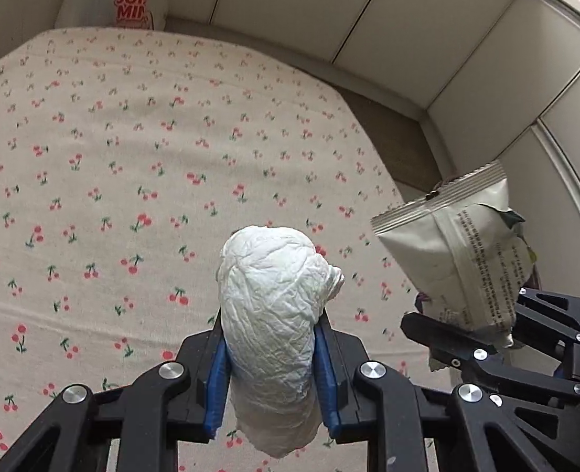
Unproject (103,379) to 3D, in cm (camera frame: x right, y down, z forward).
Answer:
(-11.6, 9.1, 16.4)

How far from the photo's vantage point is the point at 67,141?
0.767 feet

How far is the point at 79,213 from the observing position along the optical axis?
21.0 cm

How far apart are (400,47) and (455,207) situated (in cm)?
95.1

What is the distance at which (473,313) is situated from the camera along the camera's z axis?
0.460ft

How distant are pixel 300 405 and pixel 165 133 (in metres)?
0.277

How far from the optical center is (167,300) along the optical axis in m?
0.210

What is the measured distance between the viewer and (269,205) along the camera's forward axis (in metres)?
0.290

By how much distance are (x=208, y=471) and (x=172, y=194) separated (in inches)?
8.37

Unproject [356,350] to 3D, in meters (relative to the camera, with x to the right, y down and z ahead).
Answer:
(0.020, 0.033, 0.089)

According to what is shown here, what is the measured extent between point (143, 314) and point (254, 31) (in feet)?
2.977

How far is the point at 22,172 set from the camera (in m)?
0.201

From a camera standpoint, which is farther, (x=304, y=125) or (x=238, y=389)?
(x=304, y=125)

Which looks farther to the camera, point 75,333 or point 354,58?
point 354,58

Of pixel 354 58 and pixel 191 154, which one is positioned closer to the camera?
pixel 191 154

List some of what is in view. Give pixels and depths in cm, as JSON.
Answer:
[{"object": "cherry-print tabletop", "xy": [69, 198], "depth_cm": 21.2}]

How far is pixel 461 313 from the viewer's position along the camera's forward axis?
14.4cm

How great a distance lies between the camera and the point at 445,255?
14.3cm
